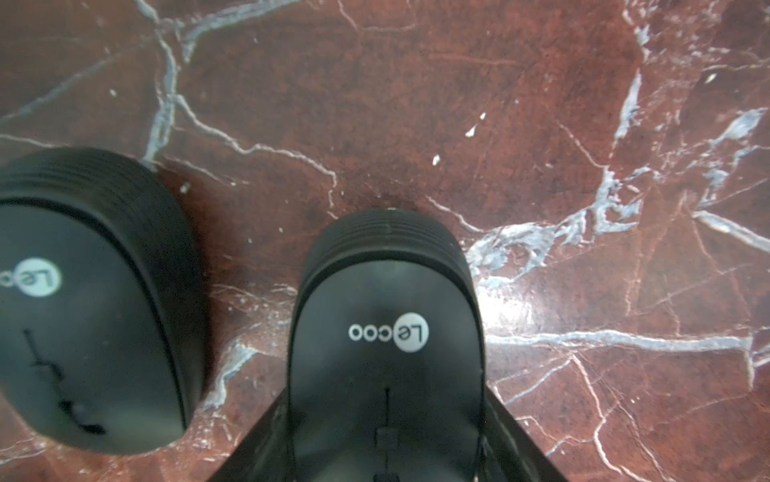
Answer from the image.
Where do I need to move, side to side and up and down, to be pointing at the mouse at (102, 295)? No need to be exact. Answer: 8 cm left, 4 cm up.
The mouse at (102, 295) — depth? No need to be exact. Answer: 7 cm.
